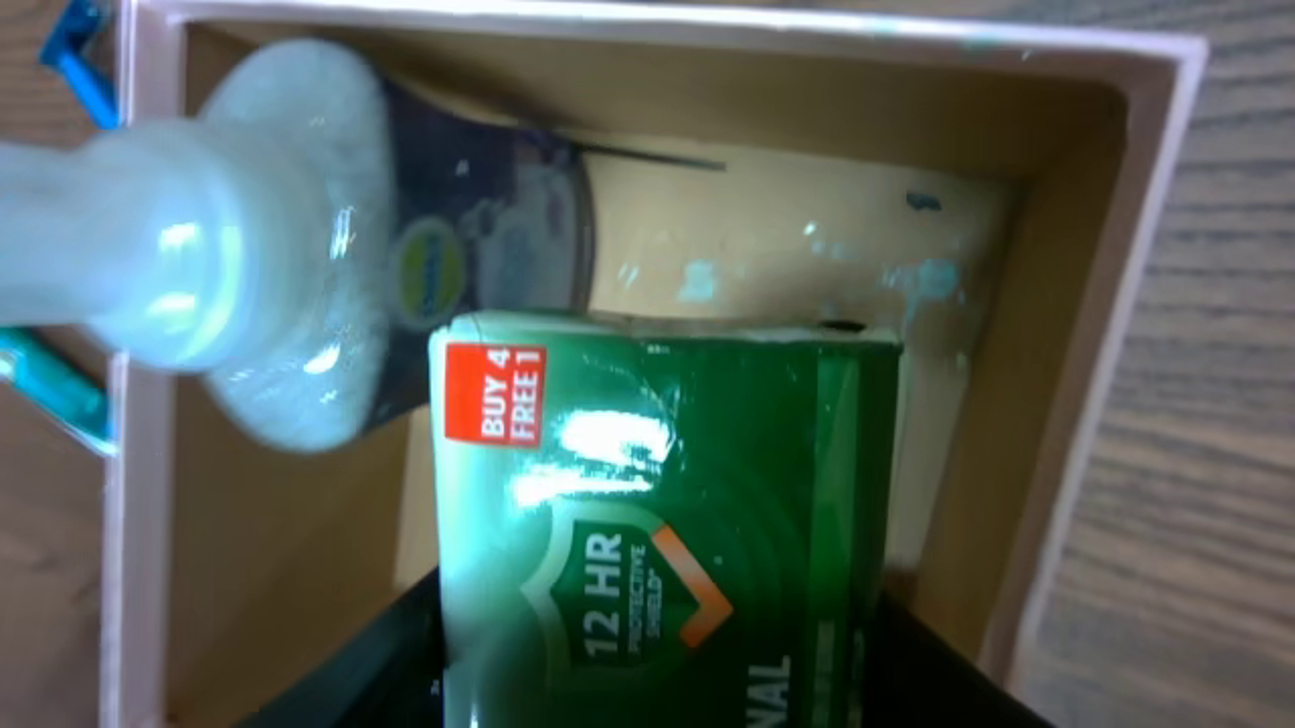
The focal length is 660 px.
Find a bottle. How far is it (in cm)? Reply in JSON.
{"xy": [264, 239], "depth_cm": 10.2}
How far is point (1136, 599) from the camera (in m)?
0.171
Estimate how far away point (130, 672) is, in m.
0.164
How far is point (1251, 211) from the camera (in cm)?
15.4
